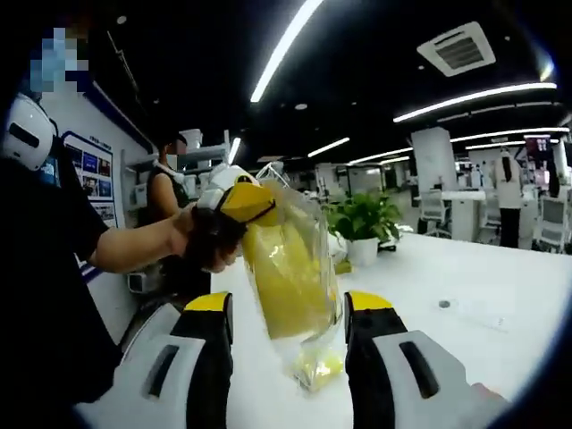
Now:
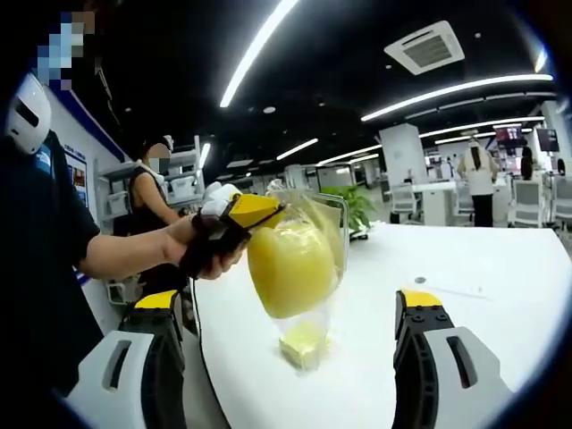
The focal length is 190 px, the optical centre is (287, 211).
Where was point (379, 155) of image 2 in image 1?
[410, 157]
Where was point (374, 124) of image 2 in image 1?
[406, 126]
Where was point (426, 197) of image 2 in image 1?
[455, 206]
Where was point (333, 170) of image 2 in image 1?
[364, 170]
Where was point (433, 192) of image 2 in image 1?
[462, 201]
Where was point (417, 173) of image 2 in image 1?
[447, 180]
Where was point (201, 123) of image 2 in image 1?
[231, 118]
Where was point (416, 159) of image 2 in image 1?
[446, 164]
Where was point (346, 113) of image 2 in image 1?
[378, 113]
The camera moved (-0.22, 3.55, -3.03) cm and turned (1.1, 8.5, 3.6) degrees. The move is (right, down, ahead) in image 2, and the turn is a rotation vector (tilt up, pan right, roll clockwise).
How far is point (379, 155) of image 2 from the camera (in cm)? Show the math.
In image 1: (410, 157)
Lens distortion: too large to triangulate
Estimated depth ≈ 511.4 cm
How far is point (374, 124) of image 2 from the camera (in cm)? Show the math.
In image 1: (406, 126)
Lens distortion: too large to triangulate
Estimated depth ≈ 464.8 cm
